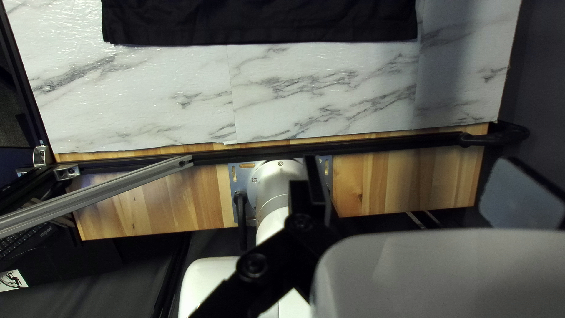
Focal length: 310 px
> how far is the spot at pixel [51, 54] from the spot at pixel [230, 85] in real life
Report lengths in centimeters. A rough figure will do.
About 27 cm.
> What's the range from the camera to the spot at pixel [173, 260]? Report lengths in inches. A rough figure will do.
About 40 in.
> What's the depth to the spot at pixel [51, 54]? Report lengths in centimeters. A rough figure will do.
About 47 cm.
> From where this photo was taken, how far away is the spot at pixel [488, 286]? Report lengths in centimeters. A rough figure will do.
About 7 cm.
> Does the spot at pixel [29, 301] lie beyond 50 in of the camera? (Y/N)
N.
